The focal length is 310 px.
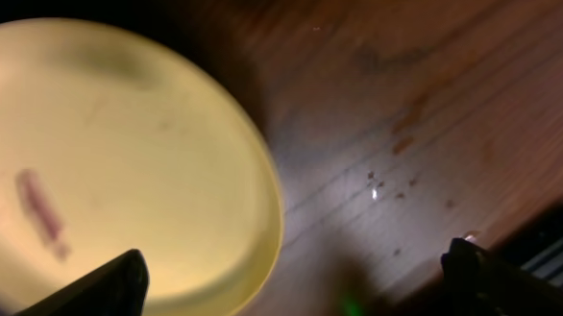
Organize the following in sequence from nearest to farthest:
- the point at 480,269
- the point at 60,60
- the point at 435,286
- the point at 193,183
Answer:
the point at 480,269
the point at 60,60
the point at 193,183
the point at 435,286

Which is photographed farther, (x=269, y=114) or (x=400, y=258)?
(x=400, y=258)

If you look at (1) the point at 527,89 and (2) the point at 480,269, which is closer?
(2) the point at 480,269

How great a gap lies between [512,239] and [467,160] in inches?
3.45

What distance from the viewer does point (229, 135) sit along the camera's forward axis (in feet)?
0.575

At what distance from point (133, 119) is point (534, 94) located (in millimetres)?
243

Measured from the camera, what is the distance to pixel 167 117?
0.167m

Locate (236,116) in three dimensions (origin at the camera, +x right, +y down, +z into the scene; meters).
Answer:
(-0.024, -0.023, 0.172)

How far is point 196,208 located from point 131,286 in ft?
0.334

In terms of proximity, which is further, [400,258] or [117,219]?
[400,258]

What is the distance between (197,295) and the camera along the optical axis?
0.699 feet

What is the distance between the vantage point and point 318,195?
0.661ft

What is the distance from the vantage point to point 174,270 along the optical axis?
8.02 inches

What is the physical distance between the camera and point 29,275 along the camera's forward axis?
193 millimetres

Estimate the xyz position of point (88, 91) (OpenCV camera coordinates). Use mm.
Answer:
(-97, -33, 157)

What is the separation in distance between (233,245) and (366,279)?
0.345 feet

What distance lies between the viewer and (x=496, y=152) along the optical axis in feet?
0.676

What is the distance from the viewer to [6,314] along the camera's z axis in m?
0.200

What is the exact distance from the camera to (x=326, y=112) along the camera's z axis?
7.17 inches

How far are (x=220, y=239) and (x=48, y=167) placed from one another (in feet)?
0.341

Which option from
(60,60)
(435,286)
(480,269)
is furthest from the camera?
(435,286)

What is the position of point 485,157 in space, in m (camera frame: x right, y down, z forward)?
(0.138, -0.001, 0.206)

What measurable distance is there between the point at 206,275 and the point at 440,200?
0.553ft
